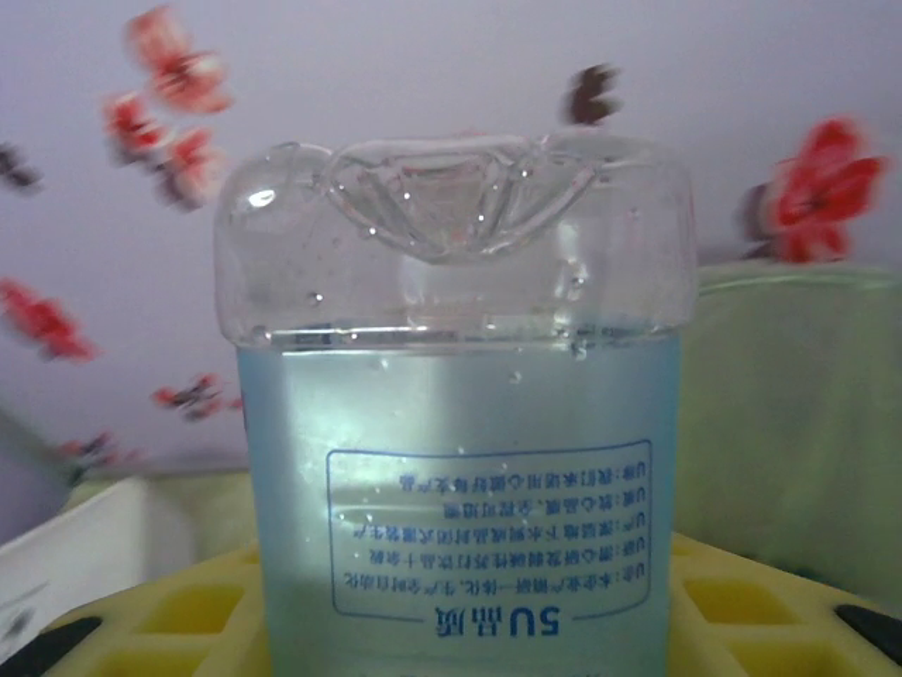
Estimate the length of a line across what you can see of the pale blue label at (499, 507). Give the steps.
Physical span ~ 4.7 cm
Edges: (257, 507), (671, 507)
Span in the image = 671 - 257 = 414 px
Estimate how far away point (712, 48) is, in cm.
32.1
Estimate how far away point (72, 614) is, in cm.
6.6
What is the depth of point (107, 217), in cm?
46.9
